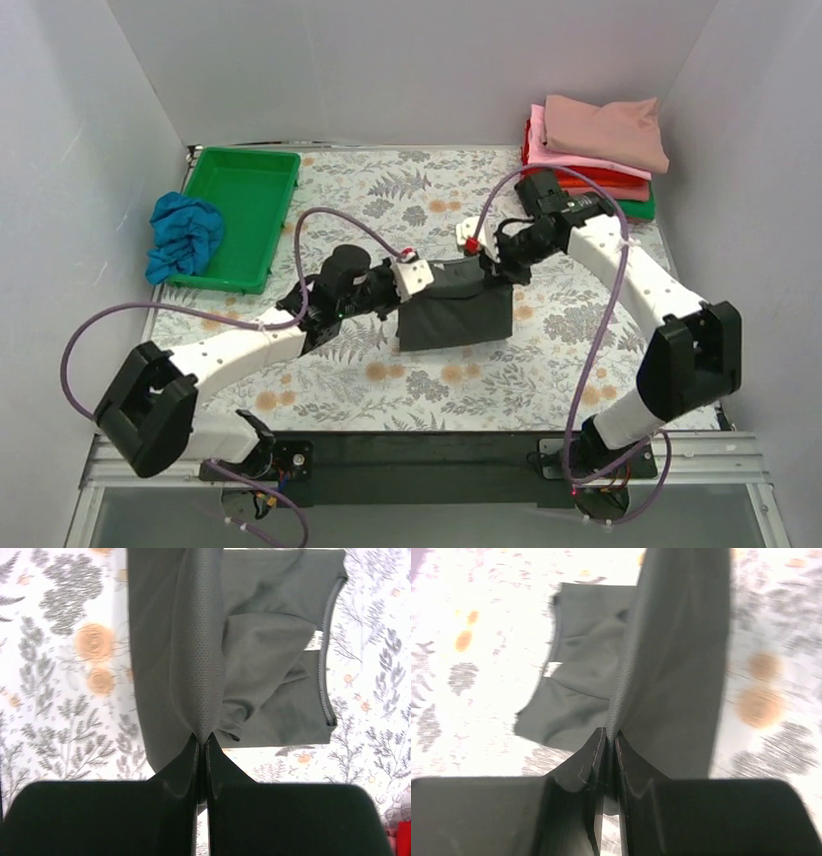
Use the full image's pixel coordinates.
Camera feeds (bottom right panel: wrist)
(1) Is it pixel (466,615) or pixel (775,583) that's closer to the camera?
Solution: pixel (775,583)
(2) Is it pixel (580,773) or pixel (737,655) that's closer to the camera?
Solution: pixel (580,773)
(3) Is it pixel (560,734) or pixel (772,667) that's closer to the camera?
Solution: pixel (772,667)
